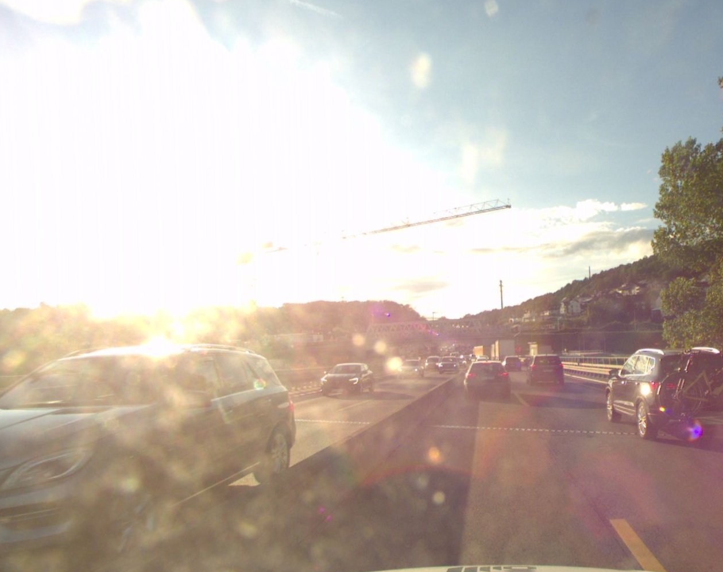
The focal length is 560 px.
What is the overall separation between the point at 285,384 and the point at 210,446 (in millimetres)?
2285

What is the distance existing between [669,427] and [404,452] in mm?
4226

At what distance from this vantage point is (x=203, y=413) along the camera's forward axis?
5744 mm

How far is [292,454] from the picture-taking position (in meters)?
7.88

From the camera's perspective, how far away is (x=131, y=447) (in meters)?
5.08

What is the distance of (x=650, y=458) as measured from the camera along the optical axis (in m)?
7.16

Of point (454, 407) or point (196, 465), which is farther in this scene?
point (454, 407)

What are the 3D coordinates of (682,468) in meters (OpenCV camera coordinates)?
(4.12, 2.30, 6.33)

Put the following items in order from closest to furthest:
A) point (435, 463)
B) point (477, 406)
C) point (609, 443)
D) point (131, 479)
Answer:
point (131, 479)
point (435, 463)
point (609, 443)
point (477, 406)

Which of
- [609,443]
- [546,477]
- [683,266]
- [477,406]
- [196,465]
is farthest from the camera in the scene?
[683,266]

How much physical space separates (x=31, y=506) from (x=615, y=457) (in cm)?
675

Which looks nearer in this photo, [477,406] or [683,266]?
[477,406]

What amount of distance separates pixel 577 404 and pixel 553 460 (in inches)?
362

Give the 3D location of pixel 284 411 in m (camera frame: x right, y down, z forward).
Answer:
(-0.95, 1.63, 7.50)

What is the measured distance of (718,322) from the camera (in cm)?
3471

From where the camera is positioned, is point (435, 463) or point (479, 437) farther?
point (479, 437)

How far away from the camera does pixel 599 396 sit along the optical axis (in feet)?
59.4

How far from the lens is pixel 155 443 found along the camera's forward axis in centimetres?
515

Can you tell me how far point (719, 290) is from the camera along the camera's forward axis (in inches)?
1389

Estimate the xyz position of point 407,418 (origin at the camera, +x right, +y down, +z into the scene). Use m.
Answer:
(0.95, 2.66, 11.23)

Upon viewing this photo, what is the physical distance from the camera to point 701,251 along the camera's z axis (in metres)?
36.0

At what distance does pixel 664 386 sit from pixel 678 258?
3411cm

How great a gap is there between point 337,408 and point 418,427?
274 inches
